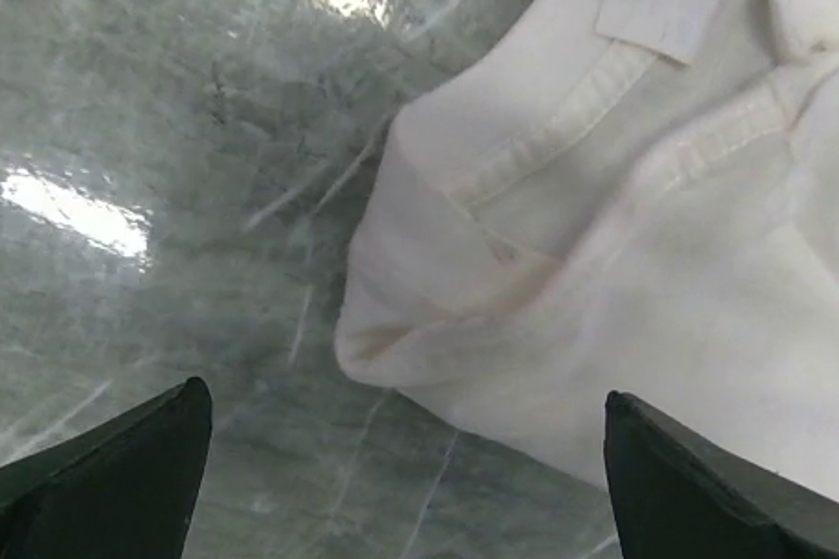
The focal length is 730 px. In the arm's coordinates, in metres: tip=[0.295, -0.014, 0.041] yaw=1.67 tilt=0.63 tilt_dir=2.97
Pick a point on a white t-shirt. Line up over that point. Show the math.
White t-shirt: pixel (767, 238)
Where the gripper would land: (397, 384)
Offset right in the picture ~ 0.087 m
Offset up in the picture ~ 0.030 m
Picture right, in the arm's axes = (cos(yaw), sin(yaw)) = (cos(1.67), sin(1.67)) = (-0.099, 0.995)
Picture up, in the arm's axes = (-sin(yaw), cos(yaw)) = (-0.995, -0.099)
Move = offset right * picture right + offset up * picture up = 0.087 * (-0.099, 0.995) + 0.030 * (-0.995, -0.099) = (-0.038, 0.084) m
Goal = tip + move = (0.295, -0.014) + (-0.038, 0.084) = (0.257, 0.070) m
Distance to move = sqrt((-0.038)**2 + 0.084**2) = 0.092 m
Lined up to begin with (within 0.02 m)? 0.092 >= 0.02, so no
